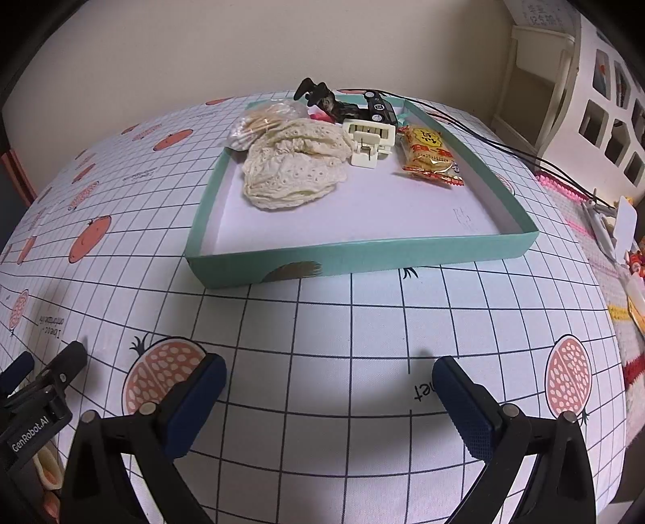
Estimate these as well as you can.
How far is the point at column 241, row 267 to the green tray at column 363, row 254?
Options: 14.9 cm | 22.9 cm | 6.3 cm | 9.7 cm
6.3 cm

What distance is the green tray at column 363, row 254 from the camera at?
Options: 8.2 cm | 3.4 cm | 5.3 cm | 12.8 cm
12.8 cm

If I'm looking through this camera, how far away is the point at column 469, row 417?
Options: 6.8 cm | 3.6 cm
6.8 cm

how far away is the point at column 142, row 148 from the camera in this shot
Options: 29.1 cm | 86.2 cm | 16.9 cm | 50.1 cm
29.1 cm

Length of the straight line joining the point at column 514, row 358 and the point at column 269, row 441?
Options: 14.2 cm | 49.7 cm | 26.6 cm
14.2 cm

The point at column 269, row 441 nearer to the lens than the point at column 353, row 133?
Options: No | Yes
Yes

the depth at the point at column 241, row 267?
Options: 12.2 cm | 6.8 cm
12.2 cm

How far is the point at column 180, row 409 from me, looking through this camera?
Options: 6.5 cm | 12.1 cm
6.5 cm

